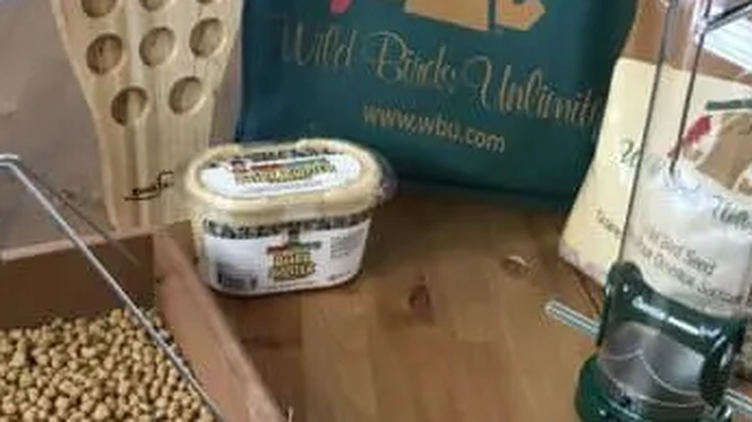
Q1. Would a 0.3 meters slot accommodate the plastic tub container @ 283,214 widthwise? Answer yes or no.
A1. yes

